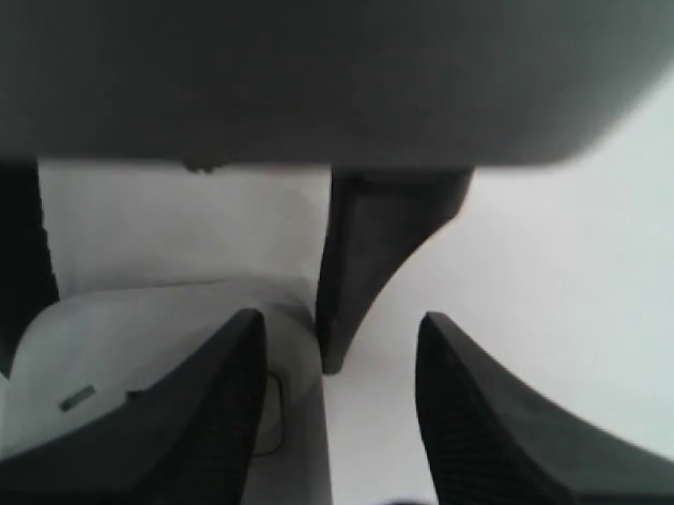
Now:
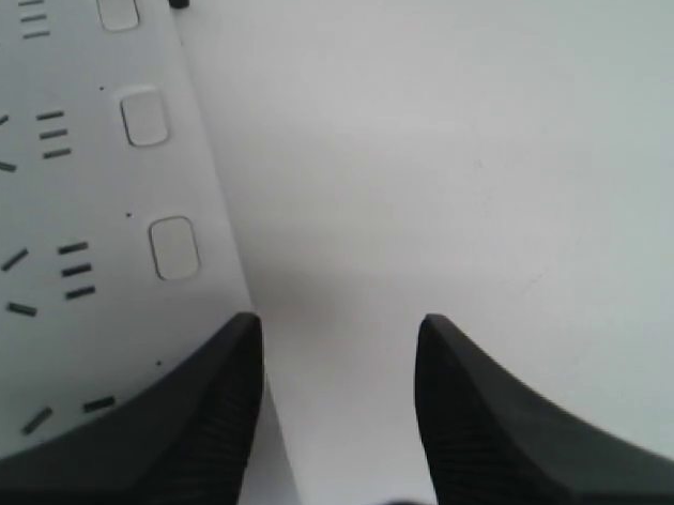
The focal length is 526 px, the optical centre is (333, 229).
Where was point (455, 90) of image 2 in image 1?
out of view
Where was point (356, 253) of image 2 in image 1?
out of view
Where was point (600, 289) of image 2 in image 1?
out of view
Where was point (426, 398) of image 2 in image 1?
on the gripper
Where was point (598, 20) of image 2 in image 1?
out of view
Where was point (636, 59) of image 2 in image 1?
out of view
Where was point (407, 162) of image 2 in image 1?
out of view
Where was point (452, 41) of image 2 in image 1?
out of view
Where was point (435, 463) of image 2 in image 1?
on the gripper
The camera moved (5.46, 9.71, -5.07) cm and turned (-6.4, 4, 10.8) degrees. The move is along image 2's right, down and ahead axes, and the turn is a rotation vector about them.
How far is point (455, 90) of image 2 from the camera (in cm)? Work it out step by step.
Same point in image 1: out of view, so can't triangulate
Depth by eye ~ 20.2 cm
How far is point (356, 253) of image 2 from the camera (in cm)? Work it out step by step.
Same point in image 1: out of view, so can't triangulate
Depth by eye ~ 17.8 cm
